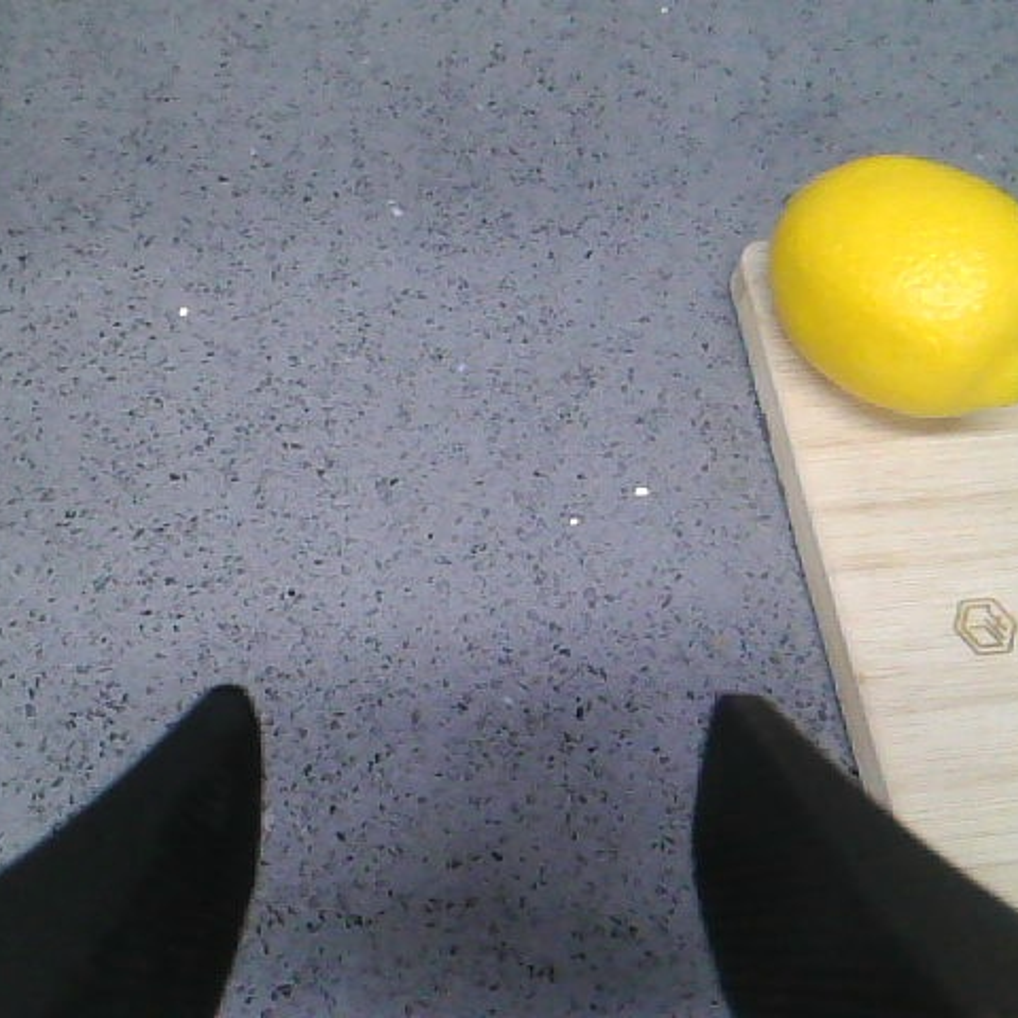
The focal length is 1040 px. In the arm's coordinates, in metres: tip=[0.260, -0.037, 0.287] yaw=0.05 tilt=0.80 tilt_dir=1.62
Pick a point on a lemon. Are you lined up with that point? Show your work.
Lemon: pixel (921, 291)
Going straight down, the gripper lands at: (461, 879)
Offset right in the image ≈ 0.115 m
Offset up in the image ≈ 0.140 m
Image right, in the arm's axes = (cos(yaw), sin(yaw)) = (cos(0.05), sin(0.05)) = (0.999, 0.050)
Image up, in the arm's axes = (-sin(yaw), cos(yaw)) = (-0.050, 0.999)
Move = offset right * image right + offset up * image up = 0.115 * (0.999, 0.050) + 0.140 * (-0.050, 0.999) = (0.108, 0.146) m
New position = tip + move = (0.260, -0.037) + (0.108, 0.146) = (0.368, 0.109) m
Length of the move = sqrt(0.108^2 + 0.146^2) = 0.182 m
Lined up (within 0.02 m)? 0.182 >= 0.02, so no
